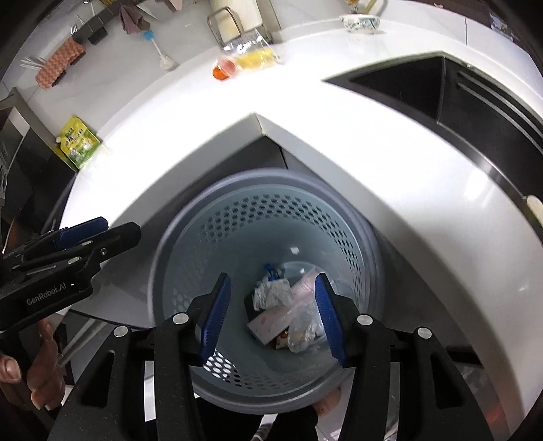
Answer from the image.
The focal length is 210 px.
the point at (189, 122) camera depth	9.9 in
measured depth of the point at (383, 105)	6.1 in
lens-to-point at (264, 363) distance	11.1 in
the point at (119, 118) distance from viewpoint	19.5 in
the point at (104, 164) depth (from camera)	13.4 in
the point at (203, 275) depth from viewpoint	12.3 in
